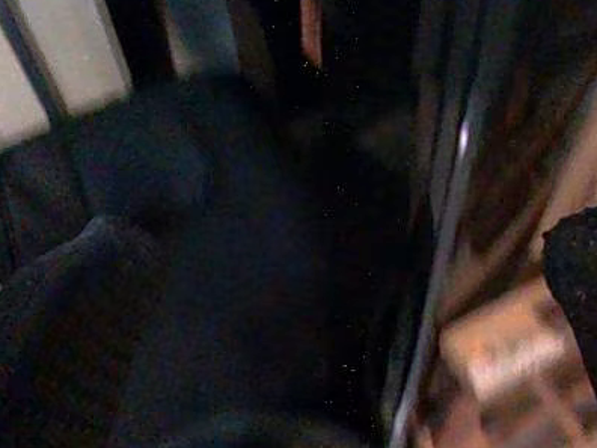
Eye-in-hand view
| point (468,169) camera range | 0.221 meters |
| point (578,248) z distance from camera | 0.095 meters |
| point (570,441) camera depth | 0.286 meters |
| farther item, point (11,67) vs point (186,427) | Point (11,67) |
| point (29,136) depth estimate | 0.717 meters |
